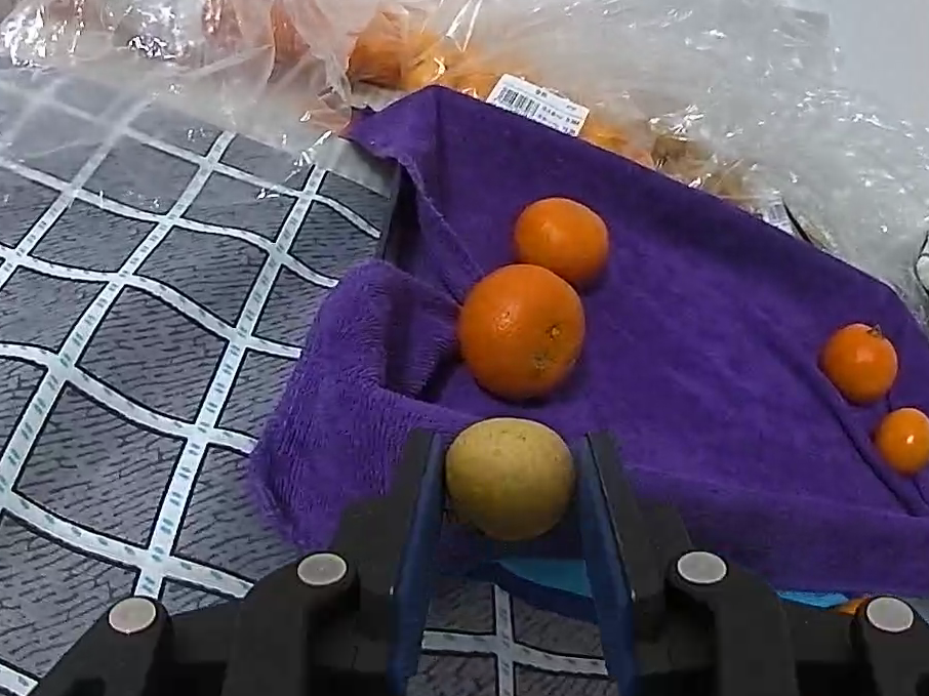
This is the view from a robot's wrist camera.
Which lies at the greater depth: the purple towel located at x=714, y=311 or the yellowish fruit located at x=509, y=473? -> The purple towel.
width of the large orange located at x=520, y=329? Give it in cm. Round it. -> Approx. 4 centimeters.
What's the depth of the large orange located at x=520, y=329 in this frame? Give it in cm. Round it. -> Approx. 18 centimeters.
